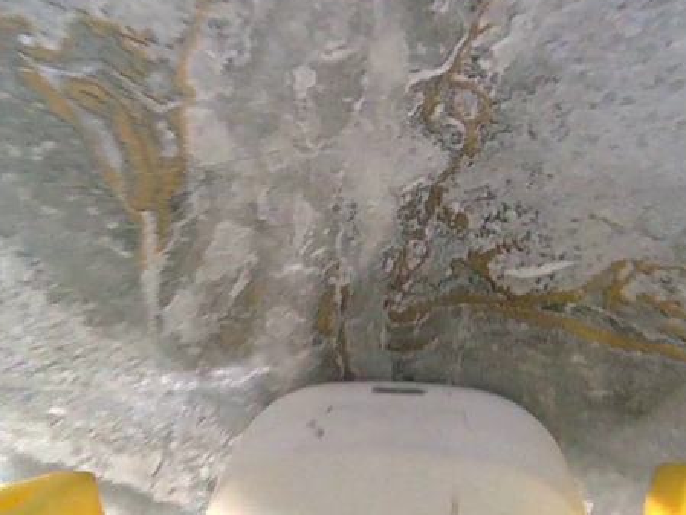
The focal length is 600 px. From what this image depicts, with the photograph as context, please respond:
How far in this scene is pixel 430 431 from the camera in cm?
8.6

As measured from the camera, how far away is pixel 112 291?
10.6 centimetres

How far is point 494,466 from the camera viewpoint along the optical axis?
0.08 meters

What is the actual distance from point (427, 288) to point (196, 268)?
3.9 centimetres

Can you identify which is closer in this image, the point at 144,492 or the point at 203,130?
the point at 203,130

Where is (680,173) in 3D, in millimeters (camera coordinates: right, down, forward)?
(49, -12, 85)

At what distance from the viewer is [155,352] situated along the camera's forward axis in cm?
10.9

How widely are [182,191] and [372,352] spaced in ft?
0.14

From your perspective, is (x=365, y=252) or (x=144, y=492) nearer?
(x=365, y=252)

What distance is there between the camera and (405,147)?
0.292 feet

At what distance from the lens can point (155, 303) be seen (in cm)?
10.5

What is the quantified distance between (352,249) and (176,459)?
0.06 m

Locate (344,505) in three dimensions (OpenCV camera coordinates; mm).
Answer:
(0, 35, 84)

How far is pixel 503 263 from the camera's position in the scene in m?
0.09

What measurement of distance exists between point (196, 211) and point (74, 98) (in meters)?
0.03

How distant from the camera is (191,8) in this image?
86 millimetres
